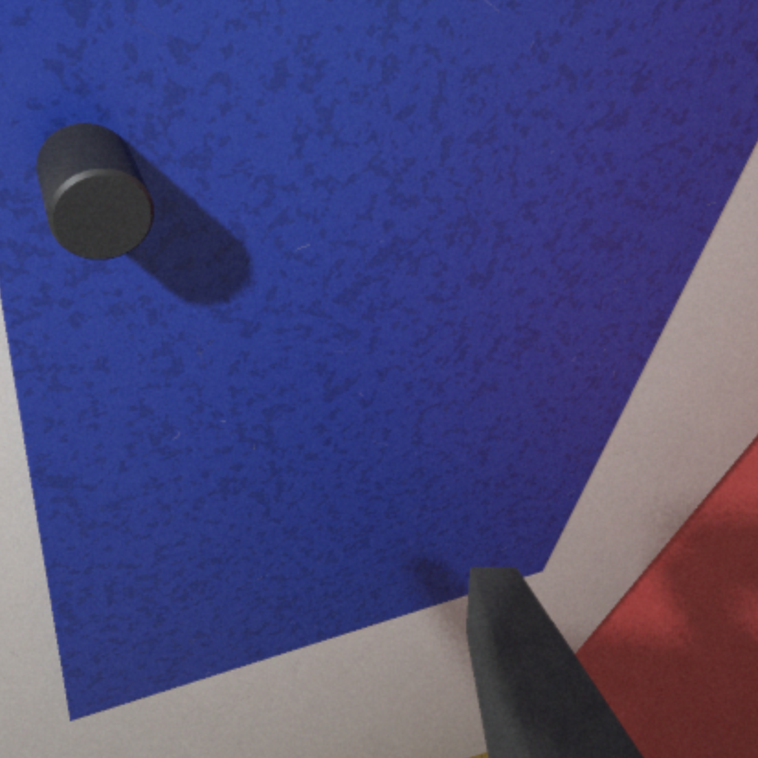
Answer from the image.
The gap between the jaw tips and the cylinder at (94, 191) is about 10.2cm.
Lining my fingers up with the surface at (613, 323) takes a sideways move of 13.9cm to the right.
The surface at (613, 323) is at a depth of 33.1cm.
